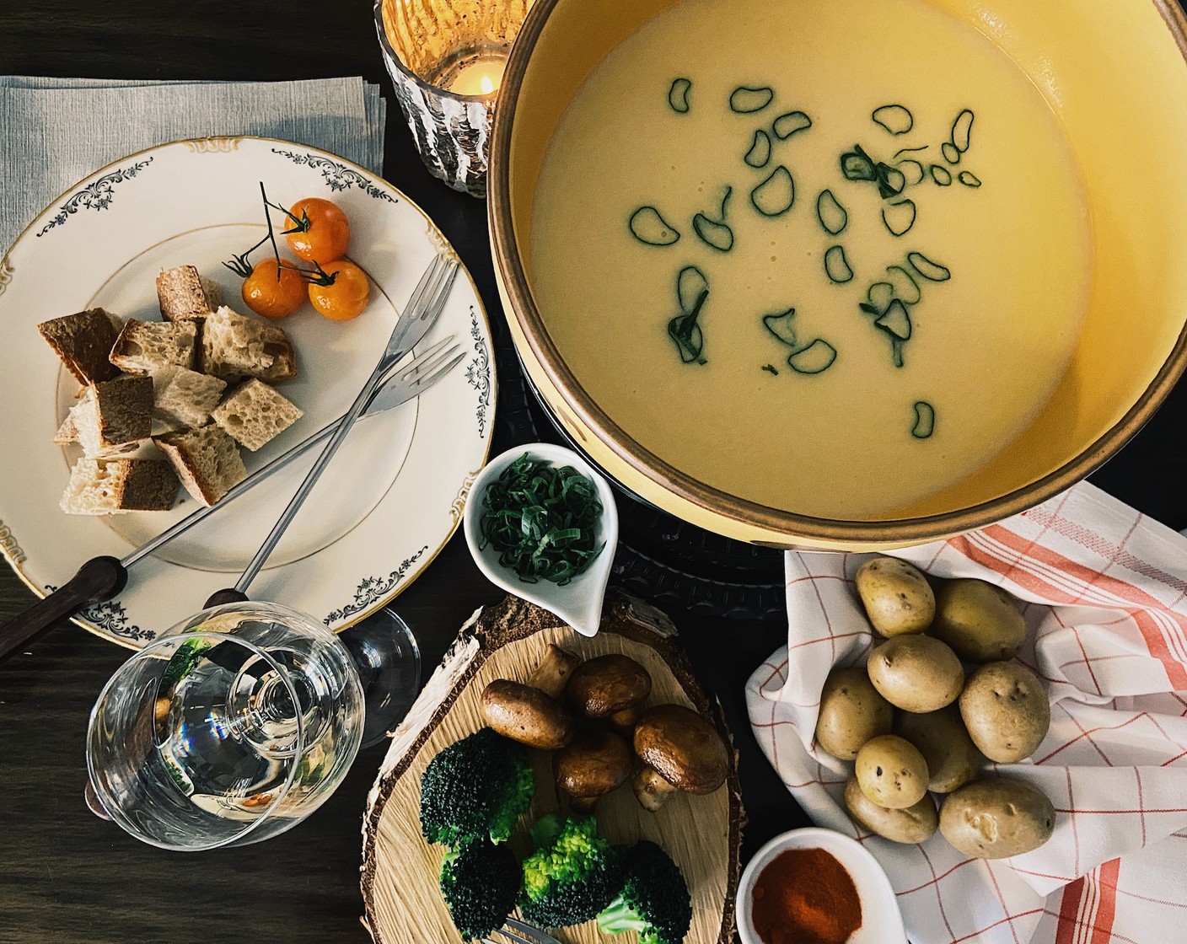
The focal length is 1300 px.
estimated width of the potato @ 997,818 = 3.6 cm.
the clear wine glass @ 224,729 depth value = 60.8 cm.
width (the broccoli floret @ 475,790) = 5.7 cm.
the white bread cube @ 119,487 actual length = 5.2 cm.
gripper opening for the small white bowl @ 547,592 = 6.4 cm.
